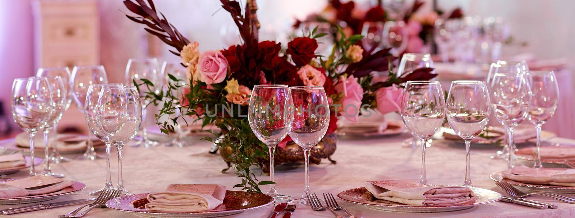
the glass stem at <306, 171> distance from the wine glass at <306, 123> = 0.09 metres
farther object (the glass stem at <306, 171> | point <339, 76>) = point <339, 76>
Distance (the silver knife at <523, 203>, the folded napkin at <419, 193>) = 0.22 metres
estimated depth of the silver knife at <523, 203> = 1.74 metres
d(point <234, 77>, the charger plate at <412, 209>) = 0.56 metres
